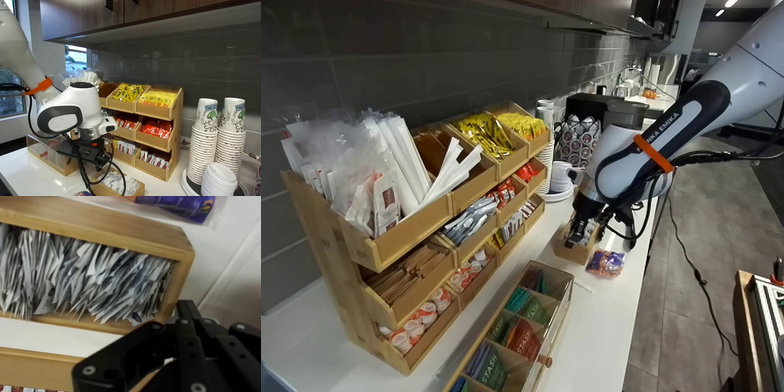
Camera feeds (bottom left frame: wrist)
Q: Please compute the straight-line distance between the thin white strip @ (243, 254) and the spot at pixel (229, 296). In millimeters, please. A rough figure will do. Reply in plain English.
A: Somewhere around 52 millimetres.
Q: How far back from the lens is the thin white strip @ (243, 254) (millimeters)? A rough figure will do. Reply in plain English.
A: The depth is 198 millimetres.
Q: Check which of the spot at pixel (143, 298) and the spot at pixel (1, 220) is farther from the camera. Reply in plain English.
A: the spot at pixel (143, 298)
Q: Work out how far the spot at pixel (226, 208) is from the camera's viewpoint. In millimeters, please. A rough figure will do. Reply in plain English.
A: Roughly 175 millimetres.
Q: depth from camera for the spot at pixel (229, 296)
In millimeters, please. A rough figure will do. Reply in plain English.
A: Somewhere near 226 millimetres.
